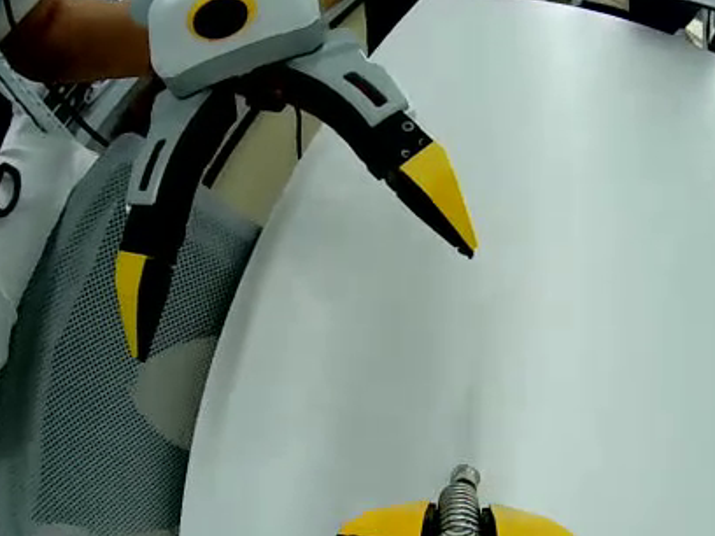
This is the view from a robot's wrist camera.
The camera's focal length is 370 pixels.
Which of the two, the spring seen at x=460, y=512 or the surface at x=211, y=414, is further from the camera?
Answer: The surface at x=211, y=414.
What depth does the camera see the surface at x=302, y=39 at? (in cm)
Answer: ~14.5cm.
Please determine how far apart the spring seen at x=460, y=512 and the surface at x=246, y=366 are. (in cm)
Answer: ~20.3cm.
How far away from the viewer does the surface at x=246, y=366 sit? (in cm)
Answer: ~26.0cm.
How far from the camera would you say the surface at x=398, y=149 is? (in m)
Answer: ~0.147m.
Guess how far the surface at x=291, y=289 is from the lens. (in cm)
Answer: ~27.6cm.
